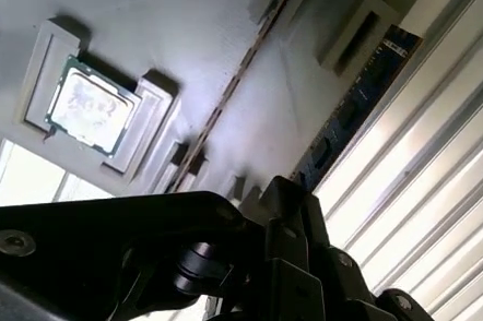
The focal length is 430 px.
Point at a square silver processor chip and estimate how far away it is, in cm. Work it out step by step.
Location: (90, 109)
Edge pixels: (56, 90), (126, 127)
Span in pixels = sqrt((126 - 56)^2 + (127 - 90)^2) = 79 px
True span ≈ 3.6 cm
Distance from the camera = focal length * true span / span in pixels = 430 * 3.6 / 79 = 19.6 cm
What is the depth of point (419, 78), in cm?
21.5
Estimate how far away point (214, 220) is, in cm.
10.8
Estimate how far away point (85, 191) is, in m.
0.254
